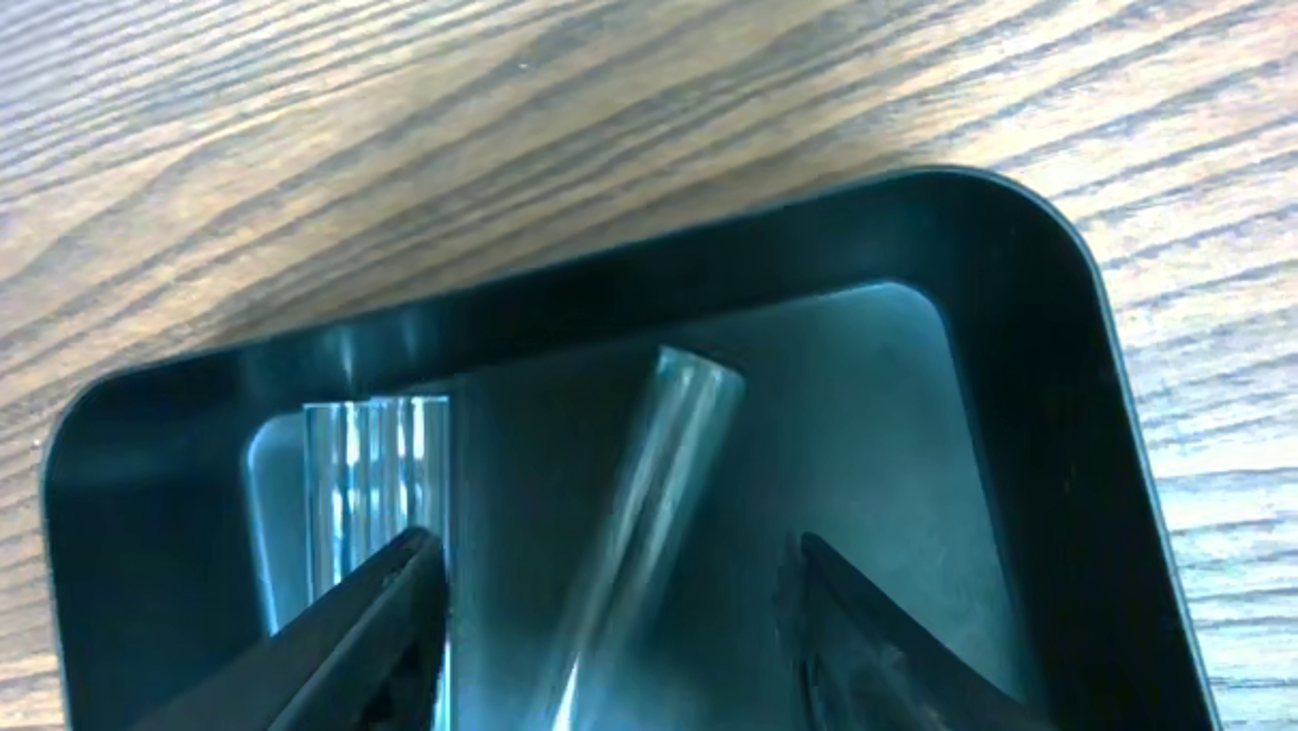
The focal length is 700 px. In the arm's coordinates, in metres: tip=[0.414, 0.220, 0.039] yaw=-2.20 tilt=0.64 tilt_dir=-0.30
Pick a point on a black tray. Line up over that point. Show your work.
Black tray: at (896, 299)
Going straight down, the gripper lands at: (665, 529)
Gap right in the image ≈ 0.046 m
Gap up in the image ≈ 0.049 m
Image right, in the arm's axes = (cos(yaw), sin(yaw)) = (cos(-2.20), sin(-2.20)) = (-0.589, -0.808)
Image up, in the arm's axes = (-sin(yaw), cos(yaw)) = (0.808, -0.589)
Move = gap right × image right + gap up × image up = 0.046 × (-0.589, -0.808) + 0.049 × (0.808, -0.589) = (0.012, -0.066) m
Target = tip + move = (0.414, 0.220) + (0.012, -0.066) = (0.426, 0.154) m
Length of the move = √(0.012² + (-0.066)²) = 0.067 m
Already lined up (within 0.02 m)? 0.067 ≥ 0.02, so no
